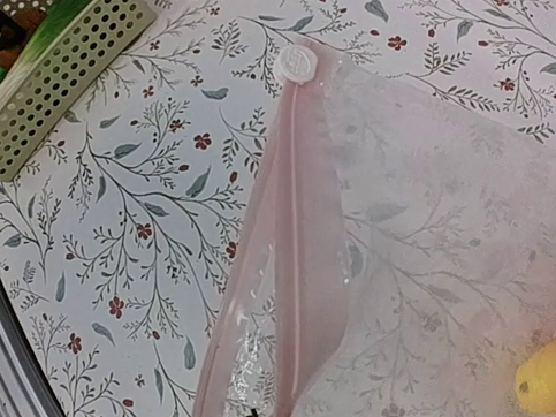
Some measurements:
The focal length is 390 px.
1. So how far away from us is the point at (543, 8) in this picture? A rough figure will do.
31 centimetres.
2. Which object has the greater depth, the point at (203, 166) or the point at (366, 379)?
The point at (203, 166).
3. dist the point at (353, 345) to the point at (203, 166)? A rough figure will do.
19 centimetres.
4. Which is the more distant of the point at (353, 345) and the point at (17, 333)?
The point at (17, 333).
